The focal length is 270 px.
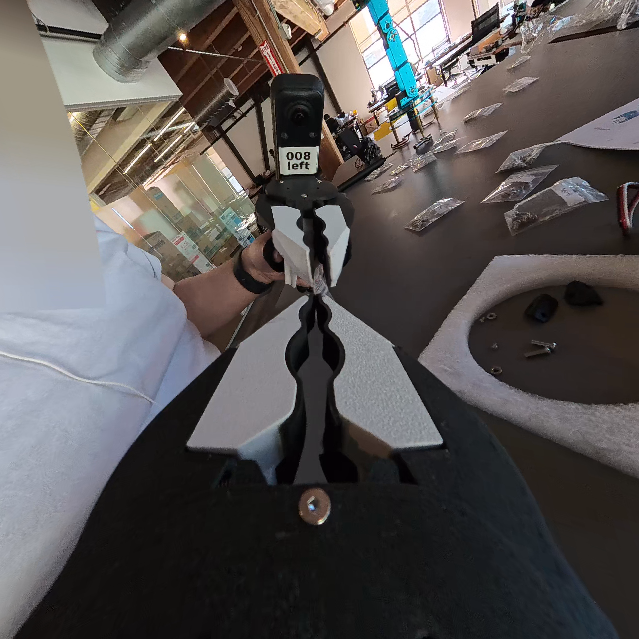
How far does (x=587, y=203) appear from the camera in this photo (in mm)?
207

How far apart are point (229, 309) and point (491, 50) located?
4802 mm

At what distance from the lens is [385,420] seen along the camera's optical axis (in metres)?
0.070

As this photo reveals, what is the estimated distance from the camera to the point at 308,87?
0.214 metres

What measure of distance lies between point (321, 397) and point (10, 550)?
0.558 ft

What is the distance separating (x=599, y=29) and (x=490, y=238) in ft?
2.140

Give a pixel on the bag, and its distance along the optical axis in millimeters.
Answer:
[319, 284], 185 millimeters

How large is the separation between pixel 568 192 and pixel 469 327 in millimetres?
152

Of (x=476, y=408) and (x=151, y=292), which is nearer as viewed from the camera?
(x=476, y=408)

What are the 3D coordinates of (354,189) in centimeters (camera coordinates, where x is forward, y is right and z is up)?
(62.8, 8.2, 30.4)

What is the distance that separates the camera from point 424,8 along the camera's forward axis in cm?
499.8

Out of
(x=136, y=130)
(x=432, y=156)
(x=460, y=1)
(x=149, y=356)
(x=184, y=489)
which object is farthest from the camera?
(x=460, y=1)

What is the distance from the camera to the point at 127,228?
8.071 feet

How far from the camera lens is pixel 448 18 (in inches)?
195.93

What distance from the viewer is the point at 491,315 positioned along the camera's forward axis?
18.4cm

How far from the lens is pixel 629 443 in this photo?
0.322 ft

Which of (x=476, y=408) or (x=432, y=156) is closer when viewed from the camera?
(x=476, y=408)

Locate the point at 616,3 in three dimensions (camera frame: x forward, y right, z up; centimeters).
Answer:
(49.9, 55.2, 58.8)
